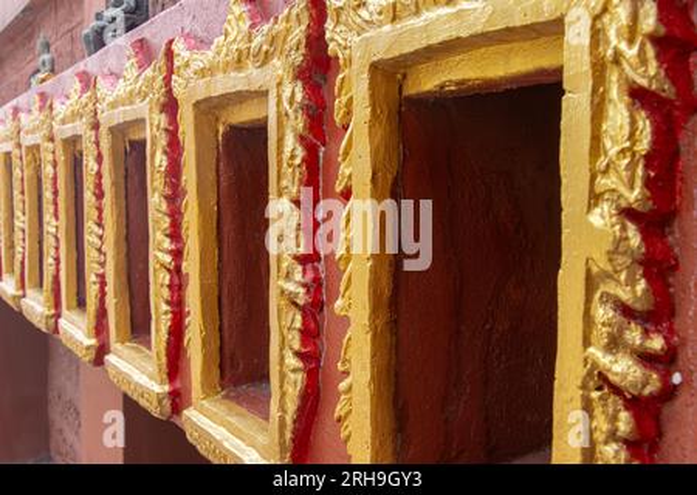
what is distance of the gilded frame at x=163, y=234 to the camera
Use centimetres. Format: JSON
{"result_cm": 129.0}
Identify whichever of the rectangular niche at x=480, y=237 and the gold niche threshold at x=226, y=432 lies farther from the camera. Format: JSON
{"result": "gold niche threshold"}
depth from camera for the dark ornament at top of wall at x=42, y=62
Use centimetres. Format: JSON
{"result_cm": 226.6}
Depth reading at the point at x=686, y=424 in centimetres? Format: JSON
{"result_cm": 76.2}
